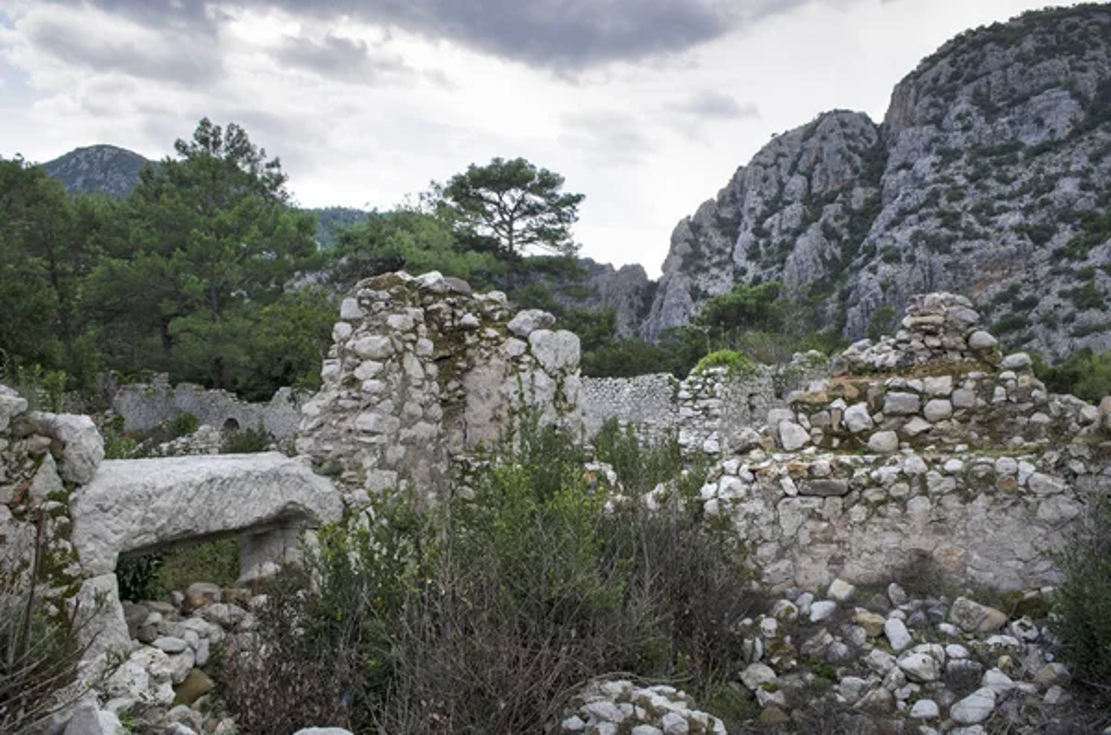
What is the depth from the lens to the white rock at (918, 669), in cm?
388.5
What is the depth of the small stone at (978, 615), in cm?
425.4
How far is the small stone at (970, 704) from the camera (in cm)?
356.2
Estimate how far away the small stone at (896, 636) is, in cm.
423.8
